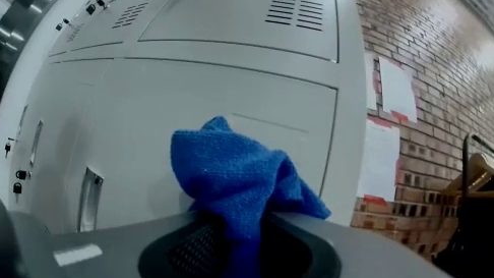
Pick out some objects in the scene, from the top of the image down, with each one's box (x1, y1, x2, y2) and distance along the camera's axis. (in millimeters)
1. white paper sheet: [365, 52, 377, 110], 554 mm
2. grey metal locker: [66, 59, 335, 228], 139 mm
3. white paper sheet: [357, 119, 399, 202], 486 mm

